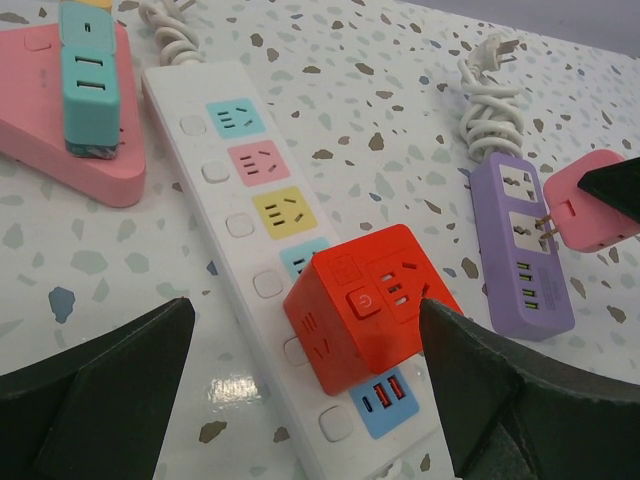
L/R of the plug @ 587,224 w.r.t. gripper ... Right.
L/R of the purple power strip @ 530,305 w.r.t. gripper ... Right.
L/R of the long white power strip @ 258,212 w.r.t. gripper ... Left.
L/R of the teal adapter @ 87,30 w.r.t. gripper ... Left.
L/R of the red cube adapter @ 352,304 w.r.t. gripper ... Right.
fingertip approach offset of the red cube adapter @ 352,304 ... 0.011 metres.
